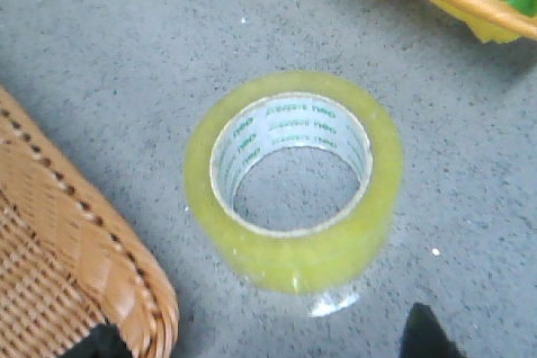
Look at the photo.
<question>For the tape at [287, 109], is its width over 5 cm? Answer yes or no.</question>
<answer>Yes.</answer>
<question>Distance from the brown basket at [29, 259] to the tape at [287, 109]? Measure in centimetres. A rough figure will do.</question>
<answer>17</answer>
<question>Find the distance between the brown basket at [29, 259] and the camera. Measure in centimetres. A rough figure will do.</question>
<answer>31</answer>
